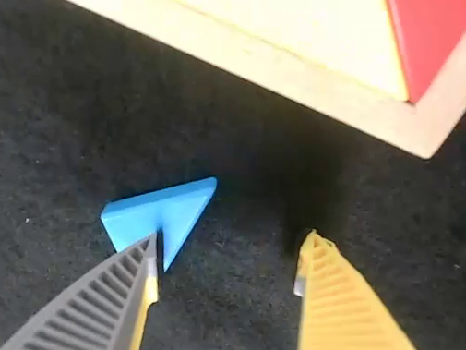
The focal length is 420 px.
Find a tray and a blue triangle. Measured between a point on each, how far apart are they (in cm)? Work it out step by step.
Tray: at (268, 64), depth: about 10.6 cm
Blue triangle: at (161, 211), depth: about 12.6 cm
Gap in the image plane: about 4.7 cm
Depth gap = 12.6 - 10.6 = 2.0 cm
Total distance = sqrt(gap in the image plane^2 + depth gap^2) = sqrt(4.7^2 + 2.0^2) = 5.1 cm
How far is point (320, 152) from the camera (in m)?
0.116
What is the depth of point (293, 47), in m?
0.103
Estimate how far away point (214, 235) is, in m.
0.131
